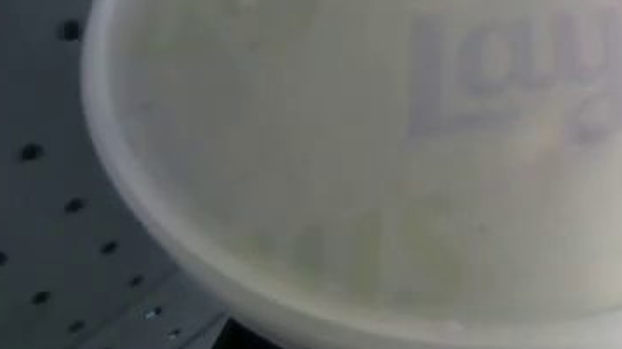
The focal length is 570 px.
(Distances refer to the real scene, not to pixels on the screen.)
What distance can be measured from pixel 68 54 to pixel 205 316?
0.454ft

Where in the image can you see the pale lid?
(485, 164)

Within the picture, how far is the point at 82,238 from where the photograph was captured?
0.209m

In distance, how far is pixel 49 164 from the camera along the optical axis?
190mm

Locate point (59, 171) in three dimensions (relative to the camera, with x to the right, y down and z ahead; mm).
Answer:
(-77, 0, 193)

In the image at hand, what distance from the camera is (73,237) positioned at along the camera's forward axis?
0.206 metres

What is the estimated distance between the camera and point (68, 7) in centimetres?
16.9

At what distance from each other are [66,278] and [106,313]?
0.088ft

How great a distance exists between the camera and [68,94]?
0.182m

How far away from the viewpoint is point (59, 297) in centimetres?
21.2

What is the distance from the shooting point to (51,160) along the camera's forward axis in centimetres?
19.0

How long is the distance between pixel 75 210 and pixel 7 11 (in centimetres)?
6.7

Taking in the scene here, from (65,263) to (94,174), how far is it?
34mm

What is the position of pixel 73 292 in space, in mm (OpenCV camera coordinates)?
(-84, 43, 215)

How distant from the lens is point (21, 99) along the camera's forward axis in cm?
17.6
